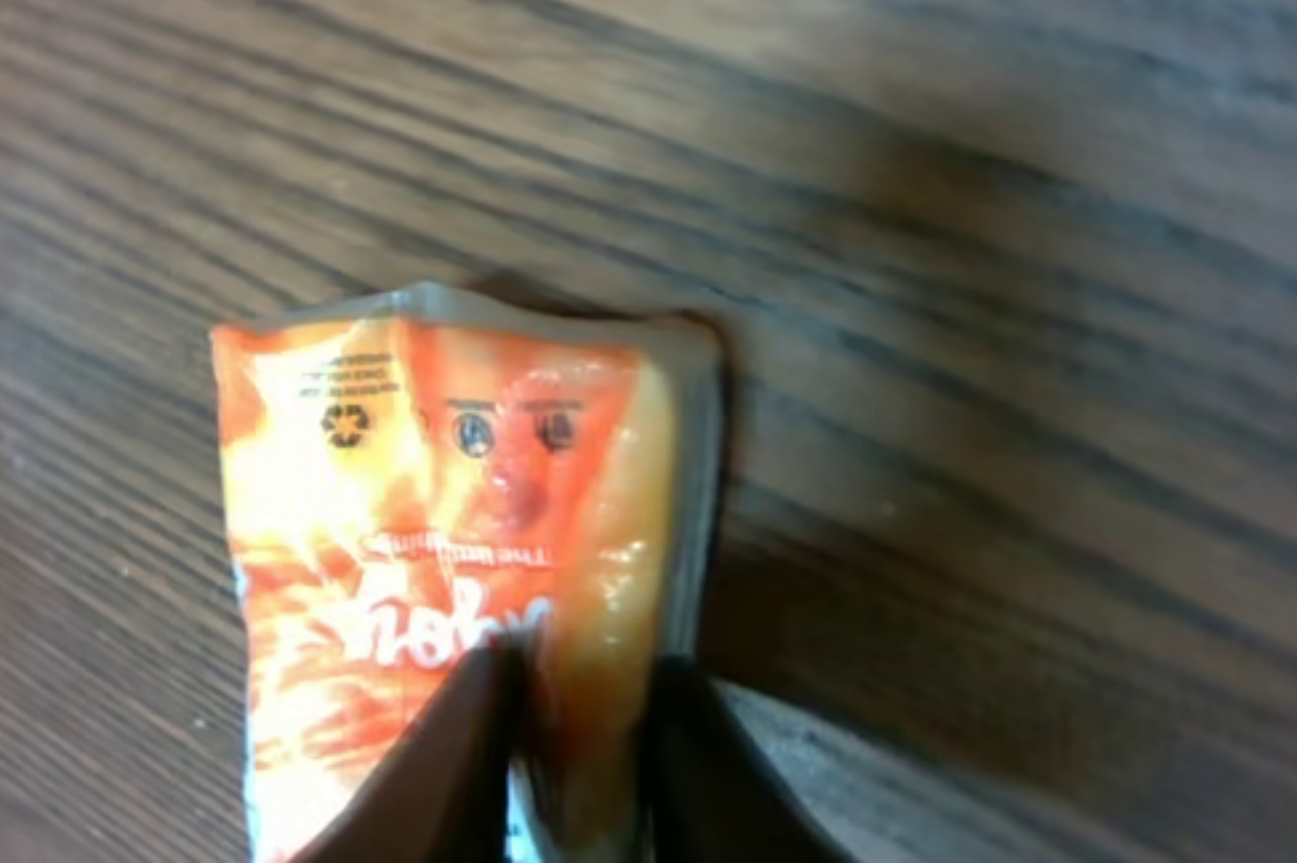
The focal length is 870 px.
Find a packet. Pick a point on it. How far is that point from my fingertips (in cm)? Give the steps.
Where the fingertips would meet: pixel (587, 697), depth ≈ 9.5 cm
Packet: pixel (470, 438), depth ≈ 9.1 cm
Forward = object depth - fingertip depth = 9.1 - 9.5 = -0.4 cm
Right of the fingertips ≈ -1.2 cm
Down from the fingertips ≈ -2.9 cm
Straight-line distance = sqrt(forward^2 + right^2 + down^2) = sqrt((-0.4)^2 + (-1.2)^2 + (-2.9)^2) = 3.2 cm
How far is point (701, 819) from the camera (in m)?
0.061
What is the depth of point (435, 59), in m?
0.103
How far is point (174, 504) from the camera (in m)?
0.130
